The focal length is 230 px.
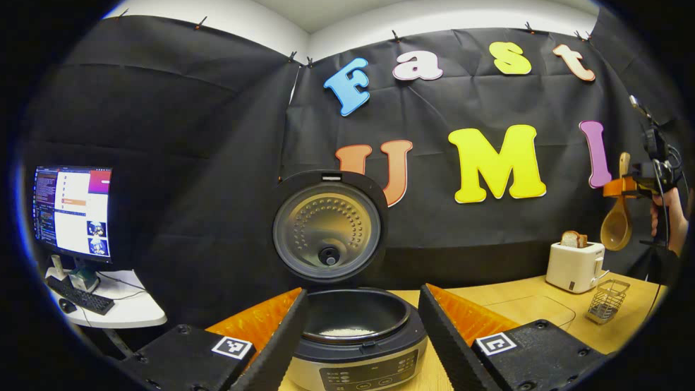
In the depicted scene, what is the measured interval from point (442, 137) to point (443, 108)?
0.14m

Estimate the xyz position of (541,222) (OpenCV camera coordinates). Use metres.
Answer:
(0.617, 0.101, 0.511)

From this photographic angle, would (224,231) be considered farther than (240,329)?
Yes

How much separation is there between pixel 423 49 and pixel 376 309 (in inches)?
43.39

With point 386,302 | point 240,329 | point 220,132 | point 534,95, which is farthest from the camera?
point 220,132

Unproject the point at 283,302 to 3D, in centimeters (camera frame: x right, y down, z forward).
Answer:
(-4.1, 7.5, 12.1)

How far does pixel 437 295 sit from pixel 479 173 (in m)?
0.65

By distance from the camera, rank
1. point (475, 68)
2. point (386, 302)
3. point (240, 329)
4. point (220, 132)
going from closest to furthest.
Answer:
1. point (240, 329)
2. point (386, 302)
3. point (475, 68)
4. point (220, 132)

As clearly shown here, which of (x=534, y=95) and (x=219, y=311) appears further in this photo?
(x=219, y=311)

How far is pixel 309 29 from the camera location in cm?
155.7

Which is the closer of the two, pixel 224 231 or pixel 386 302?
pixel 386 302

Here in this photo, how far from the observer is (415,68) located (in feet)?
2.55

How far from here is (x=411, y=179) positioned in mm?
754

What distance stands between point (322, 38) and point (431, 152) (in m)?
1.64

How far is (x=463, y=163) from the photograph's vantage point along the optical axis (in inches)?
26.01

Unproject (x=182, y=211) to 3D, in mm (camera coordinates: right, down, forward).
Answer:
(-635, 68, 684)

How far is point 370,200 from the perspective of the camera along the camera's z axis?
0.38 meters

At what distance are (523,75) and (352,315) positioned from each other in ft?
3.36

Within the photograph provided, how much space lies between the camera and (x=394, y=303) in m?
0.31

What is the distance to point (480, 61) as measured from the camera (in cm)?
62.1

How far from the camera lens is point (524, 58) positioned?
1.660 ft

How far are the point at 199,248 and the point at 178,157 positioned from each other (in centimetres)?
39.8

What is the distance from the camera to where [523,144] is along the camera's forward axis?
54.7 cm
